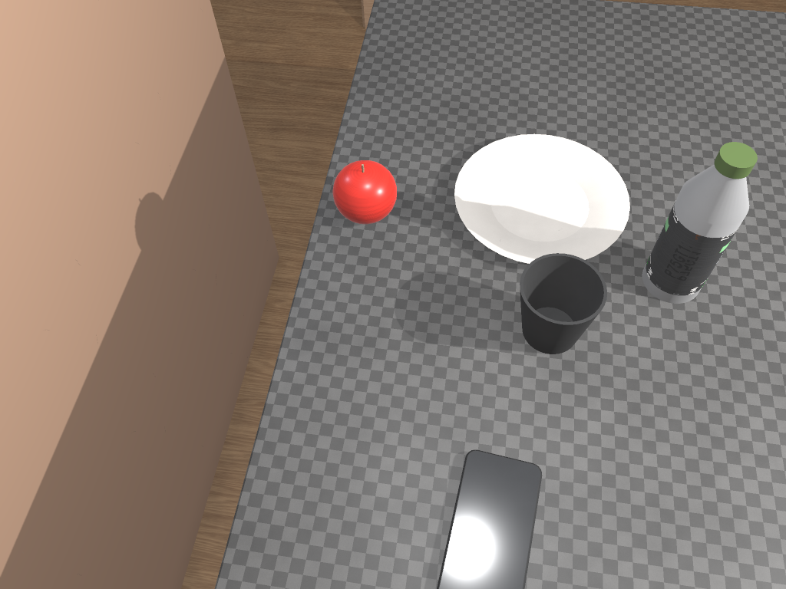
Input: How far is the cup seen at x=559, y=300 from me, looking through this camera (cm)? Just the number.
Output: 71
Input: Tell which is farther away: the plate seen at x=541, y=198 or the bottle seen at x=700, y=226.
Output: plate
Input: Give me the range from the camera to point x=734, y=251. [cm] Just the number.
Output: 75
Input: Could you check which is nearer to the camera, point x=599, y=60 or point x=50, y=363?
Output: point x=50, y=363
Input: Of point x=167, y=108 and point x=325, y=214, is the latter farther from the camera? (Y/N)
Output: N
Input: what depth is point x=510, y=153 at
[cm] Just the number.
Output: 83
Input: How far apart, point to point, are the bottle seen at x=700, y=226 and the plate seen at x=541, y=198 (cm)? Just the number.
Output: 21
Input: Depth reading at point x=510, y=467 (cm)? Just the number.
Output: 62
